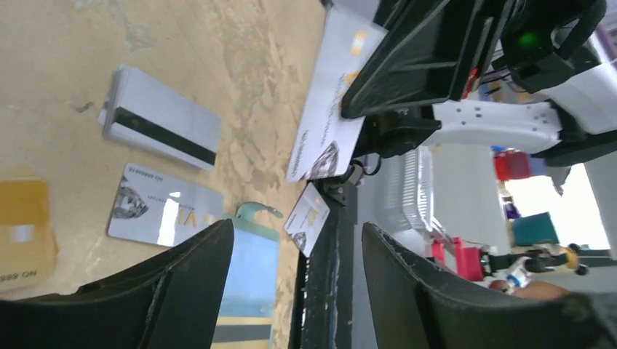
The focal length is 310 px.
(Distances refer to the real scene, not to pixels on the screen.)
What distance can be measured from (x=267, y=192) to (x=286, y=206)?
3.6 centimetres

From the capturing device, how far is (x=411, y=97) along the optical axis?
0.622 ft

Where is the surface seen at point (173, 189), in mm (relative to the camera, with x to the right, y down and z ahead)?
(-111, 10, 246)

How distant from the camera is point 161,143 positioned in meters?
0.23

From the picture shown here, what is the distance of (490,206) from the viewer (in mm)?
2405

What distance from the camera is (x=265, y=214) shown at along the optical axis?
335mm

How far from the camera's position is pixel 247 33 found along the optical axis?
0.37 m

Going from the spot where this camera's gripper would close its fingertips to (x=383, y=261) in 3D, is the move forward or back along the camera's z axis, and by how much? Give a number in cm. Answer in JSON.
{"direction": "back", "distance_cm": 4.4}

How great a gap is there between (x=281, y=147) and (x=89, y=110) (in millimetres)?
209

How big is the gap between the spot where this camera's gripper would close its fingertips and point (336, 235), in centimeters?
30.3

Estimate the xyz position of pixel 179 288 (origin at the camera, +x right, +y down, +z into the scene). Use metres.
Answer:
(-0.037, 0.031, 0.086)

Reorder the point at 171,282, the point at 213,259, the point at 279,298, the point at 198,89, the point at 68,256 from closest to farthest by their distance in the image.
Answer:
1. the point at 171,282
2. the point at 213,259
3. the point at 68,256
4. the point at 198,89
5. the point at 279,298

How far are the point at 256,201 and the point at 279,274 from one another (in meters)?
0.08

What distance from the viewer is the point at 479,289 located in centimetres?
7.4

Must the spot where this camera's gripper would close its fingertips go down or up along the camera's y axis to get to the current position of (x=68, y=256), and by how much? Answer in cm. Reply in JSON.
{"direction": "down", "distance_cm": 2.2}

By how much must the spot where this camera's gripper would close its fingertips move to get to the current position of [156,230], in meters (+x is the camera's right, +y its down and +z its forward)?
(-0.107, 0.014, 0.079)

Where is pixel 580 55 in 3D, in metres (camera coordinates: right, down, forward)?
(0.234, -0.107, 0.271)

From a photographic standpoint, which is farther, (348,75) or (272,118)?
(272,118)

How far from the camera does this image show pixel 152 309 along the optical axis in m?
0.07

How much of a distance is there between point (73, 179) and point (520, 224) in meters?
2.80

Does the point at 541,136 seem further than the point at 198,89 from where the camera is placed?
Yes

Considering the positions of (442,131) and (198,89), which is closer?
(198,89)

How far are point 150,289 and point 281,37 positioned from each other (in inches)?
16.77

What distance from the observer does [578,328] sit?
0.03 meters

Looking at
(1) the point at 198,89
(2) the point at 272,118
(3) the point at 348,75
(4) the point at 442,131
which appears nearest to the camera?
(3) the point at 348,75

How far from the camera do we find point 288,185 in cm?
37.9

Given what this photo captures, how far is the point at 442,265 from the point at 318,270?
612 mm
